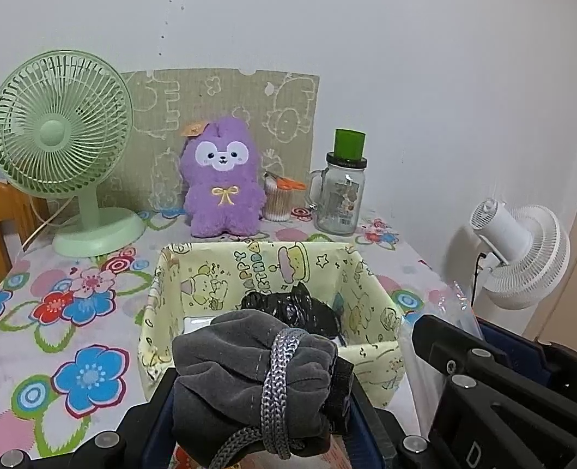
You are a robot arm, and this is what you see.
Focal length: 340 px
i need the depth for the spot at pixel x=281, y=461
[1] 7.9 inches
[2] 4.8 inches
[1]
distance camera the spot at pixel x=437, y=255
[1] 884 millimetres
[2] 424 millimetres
[1]
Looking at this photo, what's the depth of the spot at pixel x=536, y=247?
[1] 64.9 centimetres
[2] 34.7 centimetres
[1]
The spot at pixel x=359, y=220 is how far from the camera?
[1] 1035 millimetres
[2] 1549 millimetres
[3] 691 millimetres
[3]
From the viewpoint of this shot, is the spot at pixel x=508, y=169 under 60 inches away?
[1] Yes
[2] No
[1]
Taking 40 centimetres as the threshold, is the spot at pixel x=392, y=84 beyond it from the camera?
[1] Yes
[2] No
[1]
